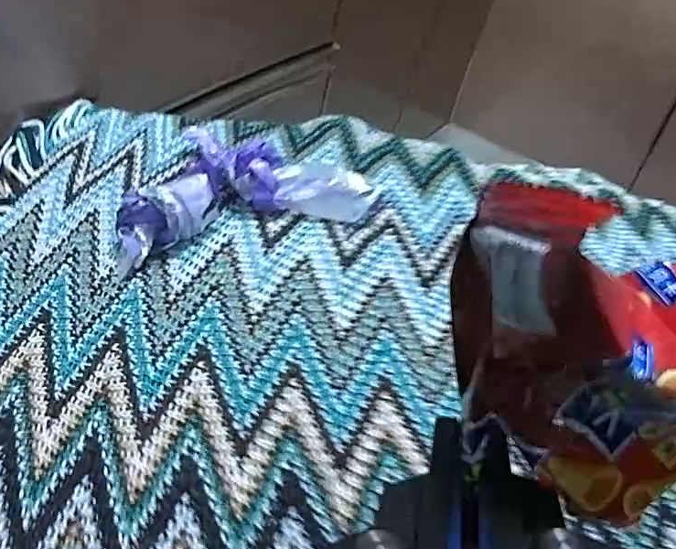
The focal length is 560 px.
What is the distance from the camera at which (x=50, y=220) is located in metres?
0.28

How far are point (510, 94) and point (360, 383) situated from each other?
3.573ft

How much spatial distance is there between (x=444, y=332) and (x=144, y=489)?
16.1cm

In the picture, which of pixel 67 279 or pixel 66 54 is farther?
pixel 66 54

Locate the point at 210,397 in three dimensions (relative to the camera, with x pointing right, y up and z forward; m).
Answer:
(-0.055, -0.050, 0.229)

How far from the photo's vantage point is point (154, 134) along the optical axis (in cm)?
35.3

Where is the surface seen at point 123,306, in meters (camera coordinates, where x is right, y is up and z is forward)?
(-0.104, -0.015, 0.255)

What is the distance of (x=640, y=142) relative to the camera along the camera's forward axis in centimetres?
104.8

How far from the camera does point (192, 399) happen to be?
22.7 centimetres

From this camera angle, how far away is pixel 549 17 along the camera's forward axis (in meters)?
1.02

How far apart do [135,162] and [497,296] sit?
0.987ft

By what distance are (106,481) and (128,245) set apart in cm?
11.5

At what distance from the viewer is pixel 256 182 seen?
1.000ft

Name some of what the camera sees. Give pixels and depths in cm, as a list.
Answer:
- zigzag-patterned cloth (113, 403): 21.8 cm
- red snack bag (598, 348): 7.4 cm

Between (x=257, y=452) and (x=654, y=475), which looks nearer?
(x=654, y=475)

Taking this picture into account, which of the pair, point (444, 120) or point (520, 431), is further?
point (444, 120)

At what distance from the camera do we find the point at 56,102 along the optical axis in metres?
0.36

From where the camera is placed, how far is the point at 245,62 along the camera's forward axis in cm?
53.4
